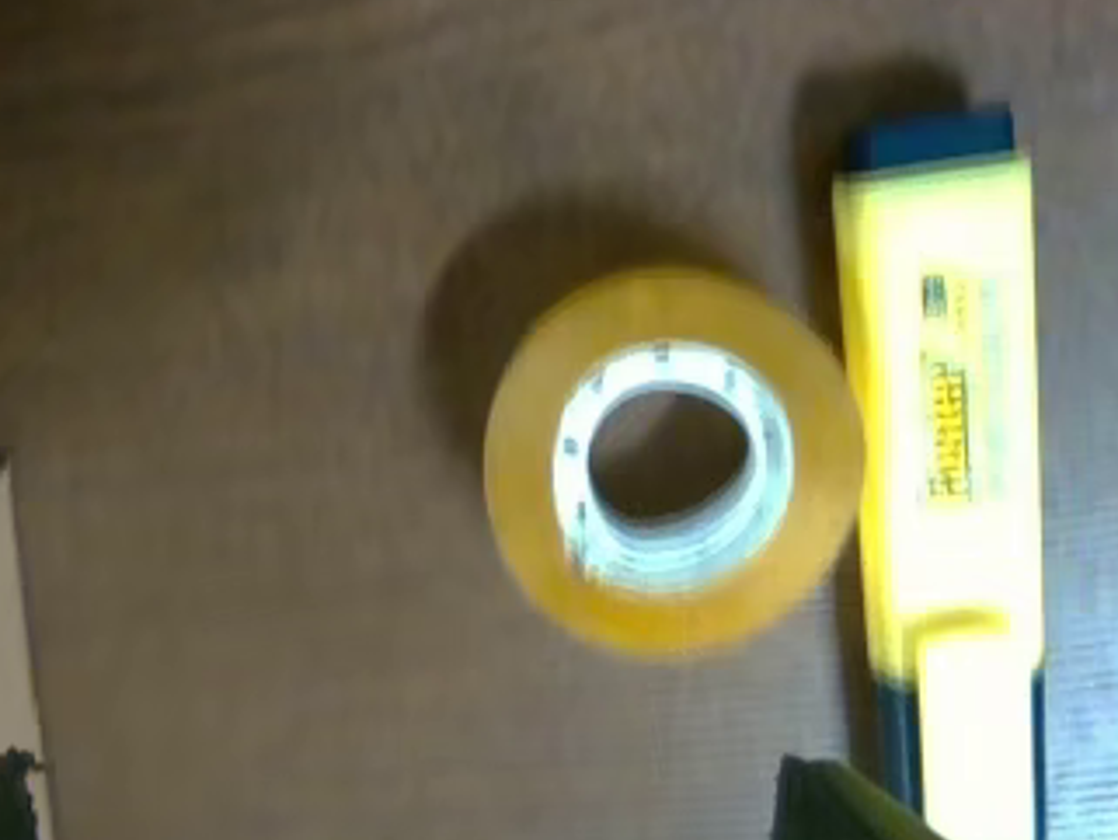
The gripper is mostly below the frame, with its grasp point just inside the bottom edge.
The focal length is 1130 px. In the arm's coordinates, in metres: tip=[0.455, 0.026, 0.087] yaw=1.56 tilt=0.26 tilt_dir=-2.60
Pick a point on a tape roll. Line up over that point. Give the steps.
Tape roll: pixel (670, 583)
Where the gripper would land: (489, 521)
Offset right in the picture: about 0.027 m
Offset up in the picture: about -0.008 m
Picture right, in the arm's axes = (cos(yaw), sin(yaw)) = (cos(1.56), sin(1.56)) = (0.011, 1.000)
Picture up, in the arm's axes = (-sin(yaw), cos(yaw)) = (-1.000, 0.011)
Move = offset right * picture right + offset up * picture up = 0.027 * (0.011, 1.000) + (-0.008) * (-1.000, 0.011) = (0.008, 0.027) m
Target = tip + move = (0.455, 0.026) + (0.008, 0.027) = (0.463, 0.053) m
Distance to move = sqrt(0.008^2 + 0.027^2) = 0.028 m
Already lined up (within 0.02 m)? 0.028 >= 0.02, so no
